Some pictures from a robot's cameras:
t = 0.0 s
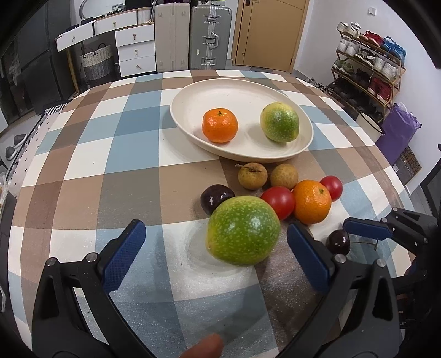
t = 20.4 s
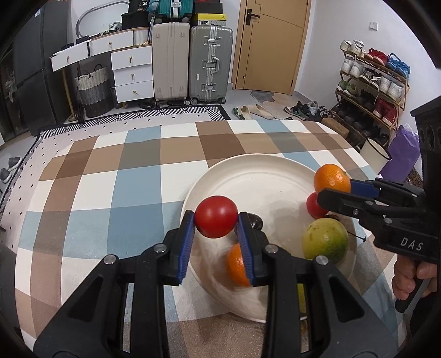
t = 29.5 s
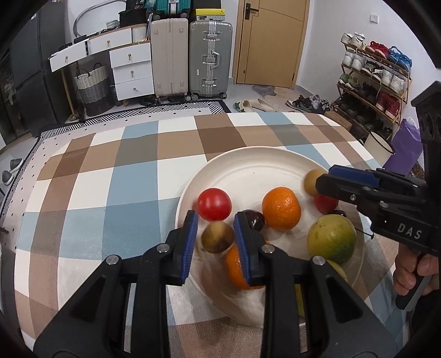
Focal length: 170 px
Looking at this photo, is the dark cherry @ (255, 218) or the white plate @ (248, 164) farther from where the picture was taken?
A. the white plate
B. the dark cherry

A

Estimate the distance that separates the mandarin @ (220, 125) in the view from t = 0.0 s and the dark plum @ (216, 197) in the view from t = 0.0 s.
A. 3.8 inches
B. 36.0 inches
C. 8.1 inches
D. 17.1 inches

A

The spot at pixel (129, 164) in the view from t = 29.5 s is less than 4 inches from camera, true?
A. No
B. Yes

A

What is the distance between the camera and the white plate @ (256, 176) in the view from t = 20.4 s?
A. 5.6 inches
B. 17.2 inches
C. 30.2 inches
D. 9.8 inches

D

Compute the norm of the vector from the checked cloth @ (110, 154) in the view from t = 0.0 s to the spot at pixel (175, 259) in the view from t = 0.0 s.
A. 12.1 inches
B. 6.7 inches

B

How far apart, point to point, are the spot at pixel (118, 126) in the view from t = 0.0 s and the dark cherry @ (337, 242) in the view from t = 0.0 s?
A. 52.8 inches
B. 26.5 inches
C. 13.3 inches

C

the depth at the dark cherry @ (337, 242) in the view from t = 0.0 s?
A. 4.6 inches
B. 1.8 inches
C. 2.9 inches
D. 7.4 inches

A

